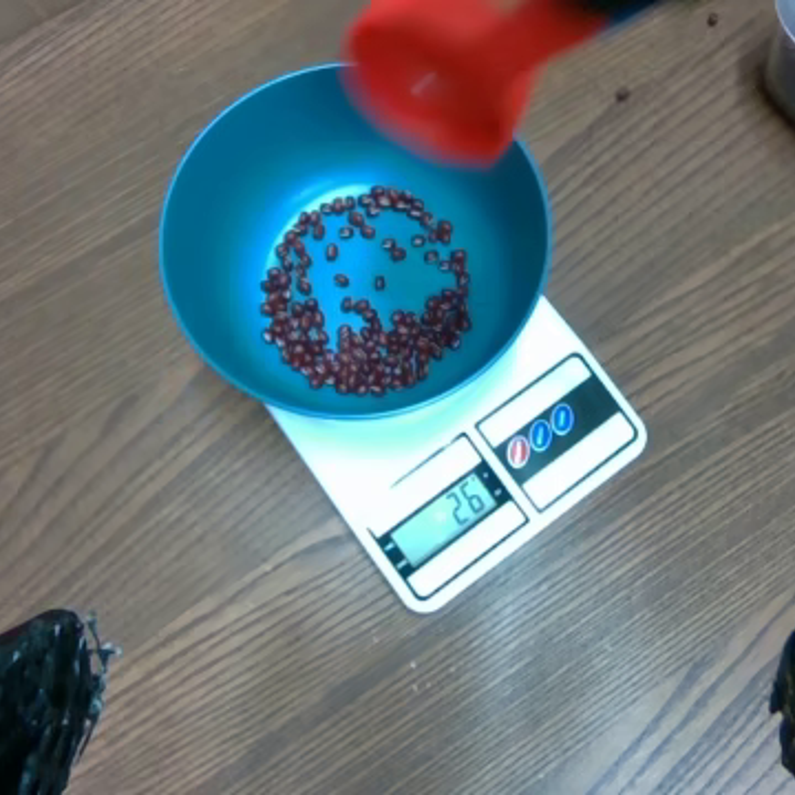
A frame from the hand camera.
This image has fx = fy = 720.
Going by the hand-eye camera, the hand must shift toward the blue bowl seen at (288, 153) up.
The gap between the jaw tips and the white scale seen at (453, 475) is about 266 millimeters.
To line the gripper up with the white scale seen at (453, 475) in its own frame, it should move 5 millimeters to the right and 121 millimeters down.
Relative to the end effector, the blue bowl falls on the left.
